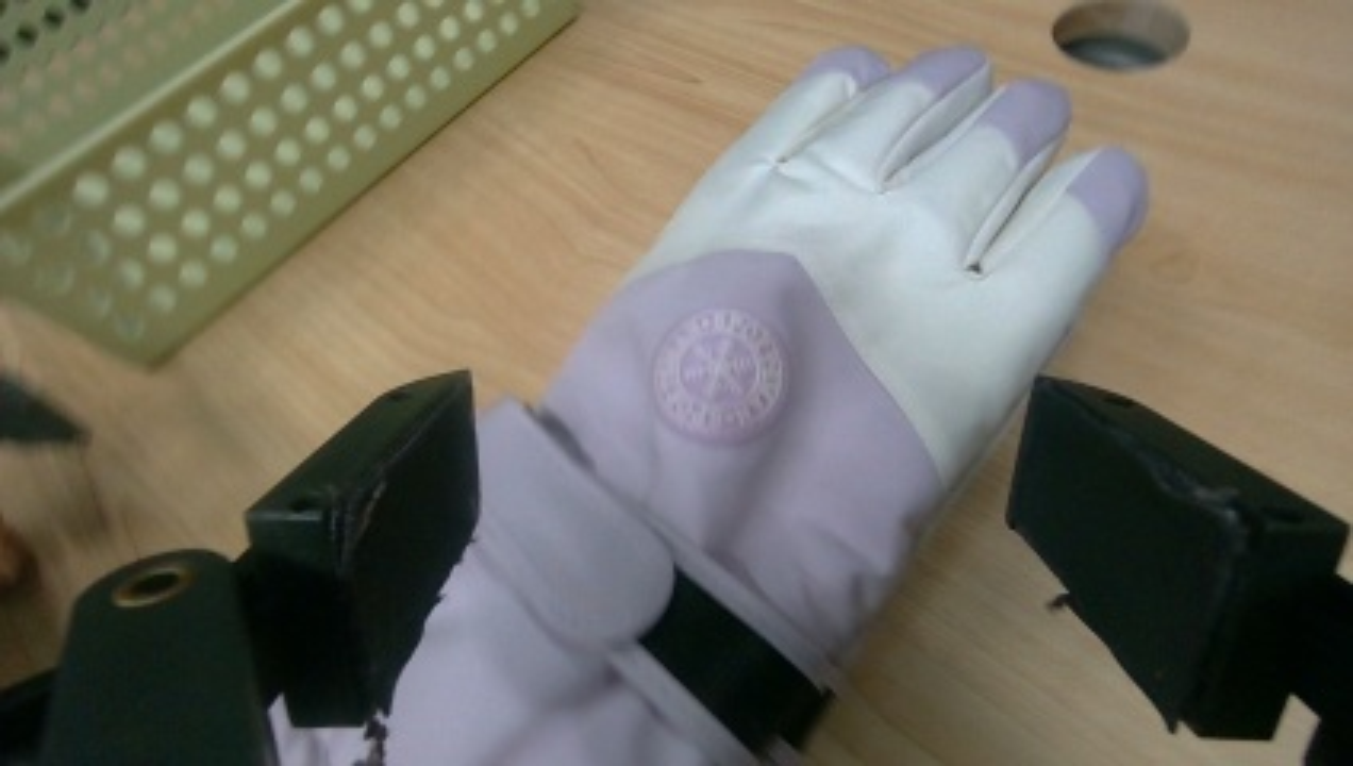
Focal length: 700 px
Hey, quick question: would the round embossed badge at x=719, y=381 be narrow enough for the gripper if the fingers open to 0.01 meters?
A) Yes
B) No
=> B) No
Along the camera's axes, how far is it from the glove at x=808, y=355 to the round embossed badge at x=719, y=381 in each of left/right, up/down and forward/back? A rough figure will do.
=> left by 0.02 meters, down by 0.01 meters, back by 0.01 meters
